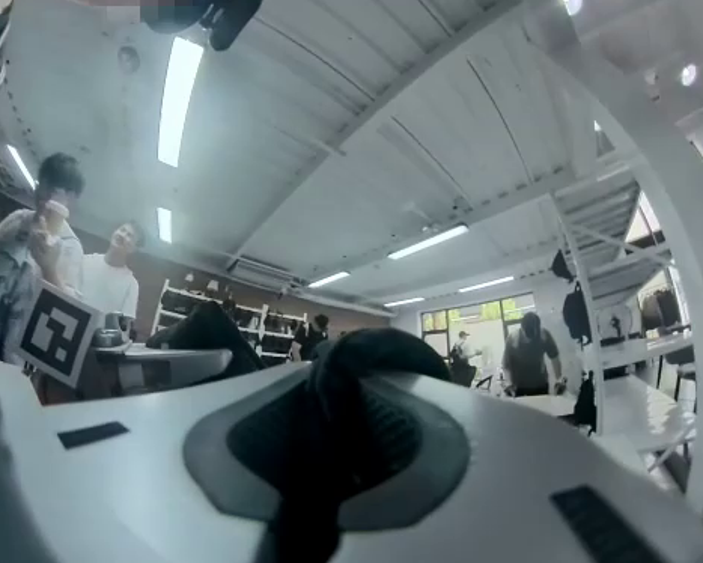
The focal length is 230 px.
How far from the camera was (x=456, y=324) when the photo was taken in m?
5.69

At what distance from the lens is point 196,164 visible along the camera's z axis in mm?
2051

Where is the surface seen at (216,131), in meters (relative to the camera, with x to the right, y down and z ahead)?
(-1.302, -1.412, 1.668)

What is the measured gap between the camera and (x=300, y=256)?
431.5 cm

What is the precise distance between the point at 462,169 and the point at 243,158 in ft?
7.78

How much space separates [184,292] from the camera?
360.8 centimetres

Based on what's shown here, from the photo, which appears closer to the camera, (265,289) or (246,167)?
(246,167)

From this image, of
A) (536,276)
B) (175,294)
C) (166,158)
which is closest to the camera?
(166,158)

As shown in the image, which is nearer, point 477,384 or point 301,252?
point 301,252

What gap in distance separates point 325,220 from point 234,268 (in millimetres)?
2488

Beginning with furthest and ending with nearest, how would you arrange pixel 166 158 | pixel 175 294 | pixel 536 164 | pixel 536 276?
pixel 536 276 → pixel 175 294 → pixel 536 164 → pixel 166 158

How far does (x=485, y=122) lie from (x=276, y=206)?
7.959ft

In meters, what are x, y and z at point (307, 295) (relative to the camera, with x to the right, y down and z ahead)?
(-1.020, 0.347, 5.278)

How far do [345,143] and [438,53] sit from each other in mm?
975

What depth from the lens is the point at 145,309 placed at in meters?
3.30

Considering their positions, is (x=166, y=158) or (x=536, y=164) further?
(x=536, y=164)

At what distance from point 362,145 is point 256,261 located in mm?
3464

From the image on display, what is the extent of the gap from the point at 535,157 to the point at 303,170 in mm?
2507

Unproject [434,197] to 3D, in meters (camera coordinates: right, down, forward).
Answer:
(1.035, -1.009, 2.596)

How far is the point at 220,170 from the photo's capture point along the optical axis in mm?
2177

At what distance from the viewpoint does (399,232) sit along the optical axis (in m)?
3.41

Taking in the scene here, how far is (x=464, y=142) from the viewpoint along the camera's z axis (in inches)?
70.53

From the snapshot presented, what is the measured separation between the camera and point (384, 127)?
1701 millimetres
